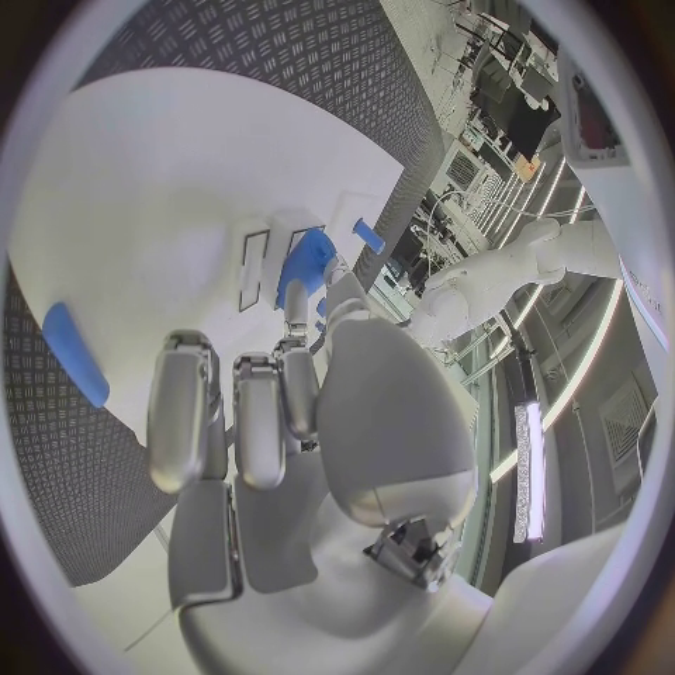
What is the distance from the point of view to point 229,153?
0.070m

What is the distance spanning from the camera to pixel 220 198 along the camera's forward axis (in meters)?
0.082

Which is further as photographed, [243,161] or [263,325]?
[263,325]

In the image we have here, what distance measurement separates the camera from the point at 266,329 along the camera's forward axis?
21.8cm

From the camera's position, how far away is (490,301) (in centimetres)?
28.3

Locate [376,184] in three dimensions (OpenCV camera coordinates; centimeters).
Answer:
(5.9, -16.0, 21.6)

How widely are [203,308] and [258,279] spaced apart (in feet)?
0.147

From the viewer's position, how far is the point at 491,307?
285 millimetres

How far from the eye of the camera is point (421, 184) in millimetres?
395

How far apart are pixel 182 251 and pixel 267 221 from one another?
58mm

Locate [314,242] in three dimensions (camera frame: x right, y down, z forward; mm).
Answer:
(-13, -56, 134)

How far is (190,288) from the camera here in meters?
0.099

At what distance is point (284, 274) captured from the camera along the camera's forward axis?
14.8 centimetres

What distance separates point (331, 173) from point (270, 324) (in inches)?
5.75

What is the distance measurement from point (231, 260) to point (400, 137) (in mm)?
239

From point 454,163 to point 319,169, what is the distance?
2.518m

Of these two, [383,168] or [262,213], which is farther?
[383,168]

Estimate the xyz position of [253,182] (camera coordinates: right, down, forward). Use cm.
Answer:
(-4.6, -7.3, 9.2)

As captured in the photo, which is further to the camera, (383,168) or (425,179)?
(425,179)

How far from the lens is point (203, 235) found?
0.283 ft

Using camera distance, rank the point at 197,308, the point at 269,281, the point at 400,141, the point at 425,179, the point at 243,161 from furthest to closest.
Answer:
the point at 425,179
the point at 400,141
the point at 269,281
the point at 197,308
the point at 243,161

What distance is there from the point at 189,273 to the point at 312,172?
0.105 m

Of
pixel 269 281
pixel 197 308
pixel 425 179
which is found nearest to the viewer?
pixel 197 308
